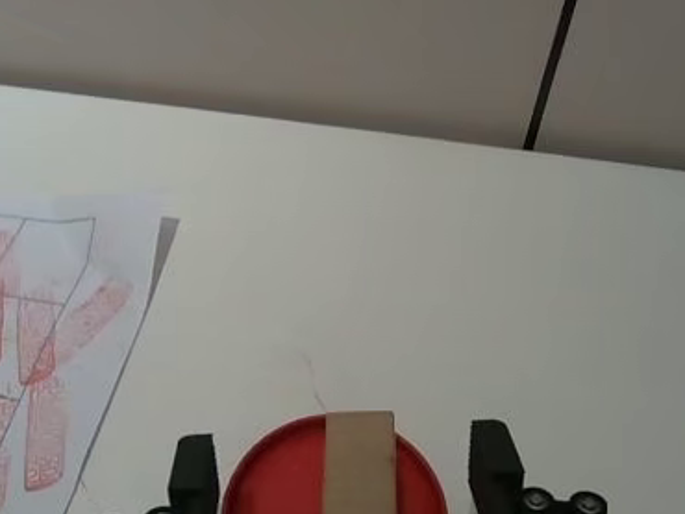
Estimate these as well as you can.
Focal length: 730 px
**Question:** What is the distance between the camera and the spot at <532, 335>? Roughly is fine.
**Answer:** Maybe 25 centimeters.

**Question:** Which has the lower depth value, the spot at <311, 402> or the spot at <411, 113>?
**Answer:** The spot at <311, 402> is in front.

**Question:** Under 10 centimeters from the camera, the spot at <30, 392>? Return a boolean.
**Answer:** False

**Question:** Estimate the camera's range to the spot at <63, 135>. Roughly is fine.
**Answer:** 31 centimeters, roughly.

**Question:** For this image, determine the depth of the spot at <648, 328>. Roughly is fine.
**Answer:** 26 centimeters or so.

